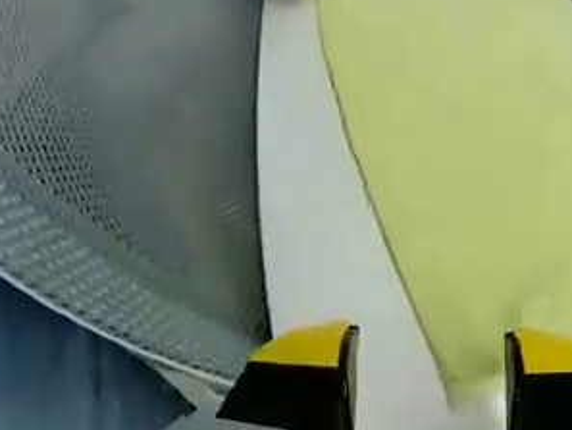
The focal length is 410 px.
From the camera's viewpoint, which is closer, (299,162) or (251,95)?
(299,162)

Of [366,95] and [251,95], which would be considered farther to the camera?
[251,95]

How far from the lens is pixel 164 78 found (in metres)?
0.203

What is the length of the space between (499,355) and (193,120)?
181mm

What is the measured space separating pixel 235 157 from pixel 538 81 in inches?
7.69

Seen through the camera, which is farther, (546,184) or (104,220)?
(546,184)

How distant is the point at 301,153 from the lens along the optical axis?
8.85 inches

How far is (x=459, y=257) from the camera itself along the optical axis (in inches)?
6.29

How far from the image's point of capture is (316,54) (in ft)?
0.942

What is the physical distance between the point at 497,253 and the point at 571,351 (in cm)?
8.2

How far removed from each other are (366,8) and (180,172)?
0.237m

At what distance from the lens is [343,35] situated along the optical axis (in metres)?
0.293

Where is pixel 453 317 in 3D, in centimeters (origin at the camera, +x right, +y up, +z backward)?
(6.2, -4.1, -14.5)

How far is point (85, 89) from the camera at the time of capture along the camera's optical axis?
0.487 ft

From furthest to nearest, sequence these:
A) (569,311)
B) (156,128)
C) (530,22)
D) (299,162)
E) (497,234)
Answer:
(530,22), (299,162), (156,128), (497,234), (569,311)

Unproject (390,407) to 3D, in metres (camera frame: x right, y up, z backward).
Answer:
(0.032, -0.071, -0.134)

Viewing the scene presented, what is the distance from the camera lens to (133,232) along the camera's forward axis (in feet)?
0.463

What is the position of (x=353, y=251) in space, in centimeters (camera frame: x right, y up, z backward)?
(2.9, -1.6, -17.8)

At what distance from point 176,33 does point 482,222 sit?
0.204 meters

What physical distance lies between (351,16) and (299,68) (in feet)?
0.269

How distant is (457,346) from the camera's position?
0.138m

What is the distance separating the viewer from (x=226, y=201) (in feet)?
0.668

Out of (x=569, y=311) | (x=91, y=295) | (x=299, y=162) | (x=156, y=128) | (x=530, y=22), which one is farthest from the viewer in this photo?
(x=530, y=22)
